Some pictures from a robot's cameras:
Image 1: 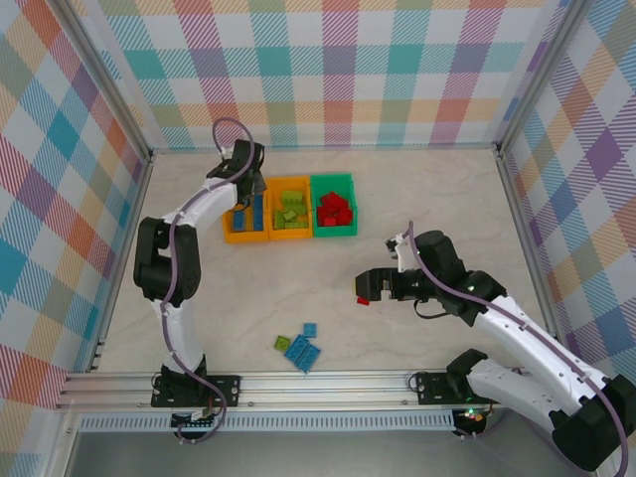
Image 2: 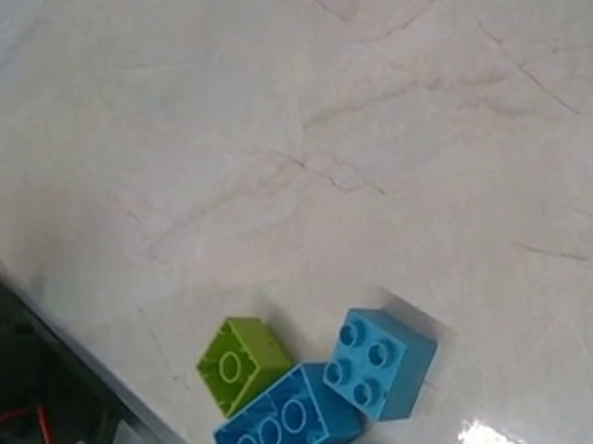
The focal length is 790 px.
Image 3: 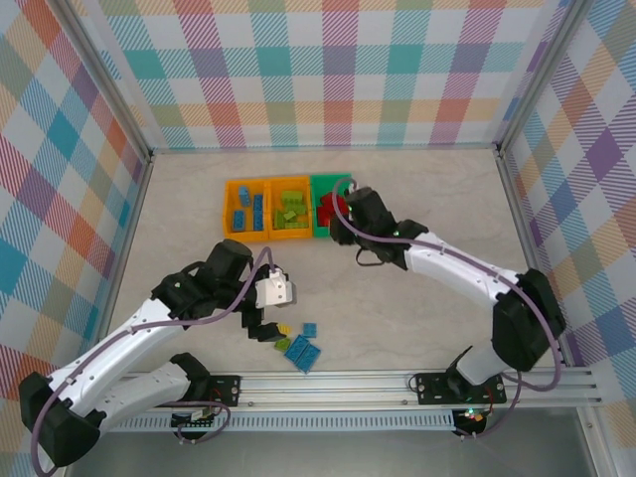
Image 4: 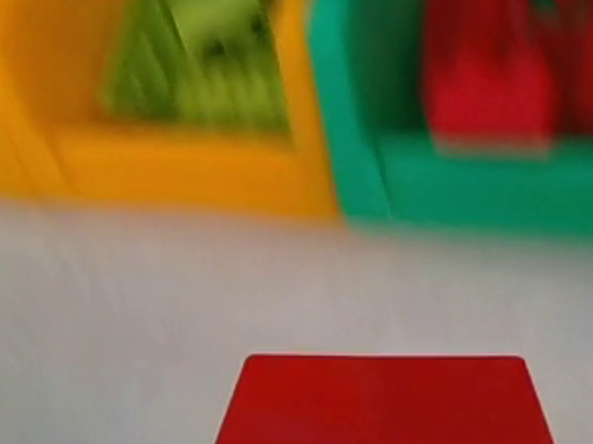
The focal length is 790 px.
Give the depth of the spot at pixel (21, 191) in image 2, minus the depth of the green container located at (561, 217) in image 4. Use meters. 0.349 meters.
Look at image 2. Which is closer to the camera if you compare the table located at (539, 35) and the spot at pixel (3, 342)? The table located at (539, 35).
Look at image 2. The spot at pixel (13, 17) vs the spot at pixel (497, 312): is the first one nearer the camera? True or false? False.
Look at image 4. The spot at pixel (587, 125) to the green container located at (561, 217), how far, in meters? 0.027 meters.
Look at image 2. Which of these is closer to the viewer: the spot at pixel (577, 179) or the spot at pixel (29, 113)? The spot at pixel (577, 179).
